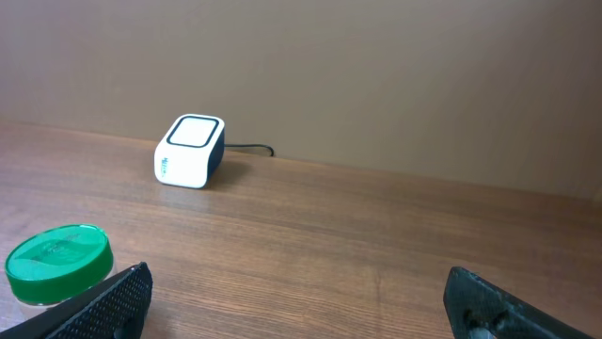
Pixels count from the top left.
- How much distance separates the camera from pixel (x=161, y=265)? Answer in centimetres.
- 33.9 cm
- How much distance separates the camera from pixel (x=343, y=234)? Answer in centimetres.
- 42.1 cm
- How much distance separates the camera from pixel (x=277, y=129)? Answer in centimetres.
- 62.0 cm
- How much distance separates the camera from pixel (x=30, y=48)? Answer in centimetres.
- 61.0 cm
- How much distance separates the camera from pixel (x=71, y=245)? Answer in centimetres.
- 23.9 cm
